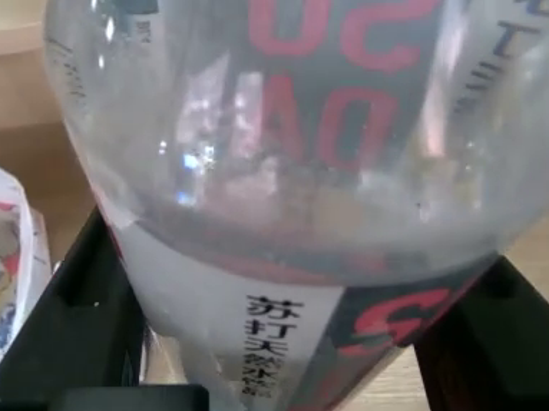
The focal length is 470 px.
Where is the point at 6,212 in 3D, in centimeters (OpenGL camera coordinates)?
(-32.8, -0.9, -54.7)

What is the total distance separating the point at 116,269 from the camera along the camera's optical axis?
87mm

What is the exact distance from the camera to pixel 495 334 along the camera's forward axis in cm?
7.7

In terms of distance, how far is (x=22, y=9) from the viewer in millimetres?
439

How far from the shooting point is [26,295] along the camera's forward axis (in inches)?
17.86

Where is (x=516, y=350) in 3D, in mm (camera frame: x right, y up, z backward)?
(35, -21, -74)

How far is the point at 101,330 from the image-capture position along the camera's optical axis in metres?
0.07

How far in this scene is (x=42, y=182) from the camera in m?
0.66

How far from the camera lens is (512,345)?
0.07m

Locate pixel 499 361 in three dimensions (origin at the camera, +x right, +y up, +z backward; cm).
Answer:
(3.2, -2.2, -7.2)

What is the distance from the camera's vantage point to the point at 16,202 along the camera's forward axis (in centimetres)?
52.7

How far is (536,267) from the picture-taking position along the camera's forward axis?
518mm
